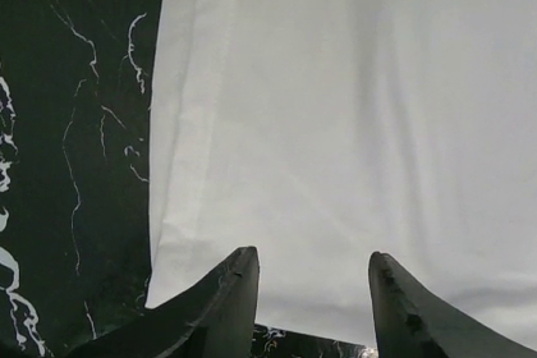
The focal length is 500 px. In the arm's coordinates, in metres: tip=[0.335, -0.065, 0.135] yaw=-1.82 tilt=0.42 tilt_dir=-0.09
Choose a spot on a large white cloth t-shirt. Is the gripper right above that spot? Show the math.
Large white cloth t-shirt: at (485, 133)
Going straight down, the gripper lands at: (334, 134)
Gap right in the image ≈ 0.077 m
Gap up in the image ≈ 0.003 m
Image right, in the arm's axes = (cos(yaw), sin(yaw)) = (cos(-1.82), sin(-1.82)) = (-0.247, -0.969)
Image up, in the arm's axes = (-sin(yaw), cos(yaw)) = (0.969, -0.247)
Move = gap right · image right + gap up · image up = 0.077 · (-0.247, -0.969) + 0.003 · (0.969, -0.247) = (-0.016, -0.075) m
Target = tip + move = (0.335, -0.065) + (-0.016, -0.075) = (0.319, -0.140) m
Distance to move = √((-0.016)² + (-0.075)²) = 0.077 m
Lined up (within 0.02 m)? 0.077 ≥ 0.02, so no
